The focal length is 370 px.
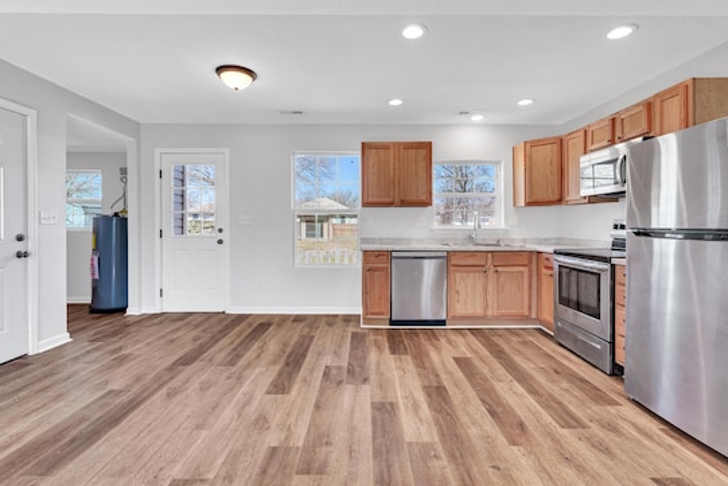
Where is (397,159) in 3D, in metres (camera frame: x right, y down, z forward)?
(0.42, -1.05, 4.53)

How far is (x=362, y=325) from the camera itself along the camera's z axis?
14.0 ft

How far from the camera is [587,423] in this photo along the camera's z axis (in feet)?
7.27

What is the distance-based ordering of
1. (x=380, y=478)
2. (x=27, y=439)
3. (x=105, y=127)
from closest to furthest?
(x=380, y=478) < (x=27, y=439) < (x=105, y=127)

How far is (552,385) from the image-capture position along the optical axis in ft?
8.94

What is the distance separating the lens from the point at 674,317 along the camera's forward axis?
2.11m

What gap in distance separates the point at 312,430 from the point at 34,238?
10.1 feet

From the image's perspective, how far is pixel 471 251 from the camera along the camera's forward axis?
4182 millimetres

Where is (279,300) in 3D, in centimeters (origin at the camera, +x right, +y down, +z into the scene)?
(-112, 76, 489)

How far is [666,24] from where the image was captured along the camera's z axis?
236 cm

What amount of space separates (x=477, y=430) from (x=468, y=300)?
7.24 feet

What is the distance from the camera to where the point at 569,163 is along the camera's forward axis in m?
4.06

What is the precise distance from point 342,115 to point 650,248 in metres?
3.34

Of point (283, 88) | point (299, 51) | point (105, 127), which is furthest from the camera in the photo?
point (105, 127)

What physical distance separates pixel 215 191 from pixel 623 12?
14.8 feet

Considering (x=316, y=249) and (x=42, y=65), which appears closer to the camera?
(x=42, y=65)

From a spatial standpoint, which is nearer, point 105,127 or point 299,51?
point 299,51

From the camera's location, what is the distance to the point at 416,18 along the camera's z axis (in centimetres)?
229

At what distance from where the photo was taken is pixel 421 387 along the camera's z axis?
2.69 m

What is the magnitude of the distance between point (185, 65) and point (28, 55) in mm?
1178

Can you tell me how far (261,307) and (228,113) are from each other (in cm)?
248

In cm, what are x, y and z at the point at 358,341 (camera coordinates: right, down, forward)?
(-5, 99, 376)

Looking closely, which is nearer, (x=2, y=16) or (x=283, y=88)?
(x=2, y=16)
